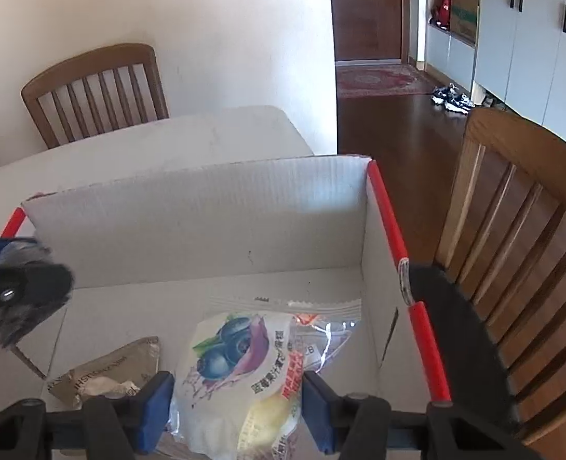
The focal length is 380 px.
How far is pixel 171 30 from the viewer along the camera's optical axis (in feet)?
3.447

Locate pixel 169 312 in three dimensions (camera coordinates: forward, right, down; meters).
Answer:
(0.307, -0.095, 0.067)

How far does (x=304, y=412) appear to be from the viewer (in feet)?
0.381

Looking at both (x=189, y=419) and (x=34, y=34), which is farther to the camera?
(x=34, y=34)

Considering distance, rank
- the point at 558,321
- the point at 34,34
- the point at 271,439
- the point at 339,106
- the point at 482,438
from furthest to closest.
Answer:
the point at 339,106 → the point at 34,34 → the point at 558,321 → the point at 271,439 → the point at 482,438

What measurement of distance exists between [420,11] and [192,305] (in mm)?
2949

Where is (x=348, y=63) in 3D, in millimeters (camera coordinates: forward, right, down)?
(2815, 529, -1308)

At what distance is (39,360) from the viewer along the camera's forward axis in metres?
0.258

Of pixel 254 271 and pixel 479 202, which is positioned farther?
pixel 479 202

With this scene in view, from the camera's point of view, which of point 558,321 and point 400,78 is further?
point 400,78

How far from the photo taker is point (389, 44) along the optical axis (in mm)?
2802

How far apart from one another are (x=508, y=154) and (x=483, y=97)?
209.5 cm

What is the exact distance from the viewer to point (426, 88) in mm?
2493

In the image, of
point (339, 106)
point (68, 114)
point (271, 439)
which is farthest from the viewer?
point (339, 106)

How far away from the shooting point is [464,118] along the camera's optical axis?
2.179 meters

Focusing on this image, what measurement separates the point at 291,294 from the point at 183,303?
90 millimetres

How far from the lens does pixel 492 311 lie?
609mm

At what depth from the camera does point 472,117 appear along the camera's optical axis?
21.57 inches

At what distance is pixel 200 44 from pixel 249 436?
3.970 ft

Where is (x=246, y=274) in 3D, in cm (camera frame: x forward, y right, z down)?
(33.1, -3.1, 3.8)

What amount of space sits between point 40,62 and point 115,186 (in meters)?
1.087

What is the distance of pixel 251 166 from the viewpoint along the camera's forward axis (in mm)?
264

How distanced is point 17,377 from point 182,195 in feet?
0.618
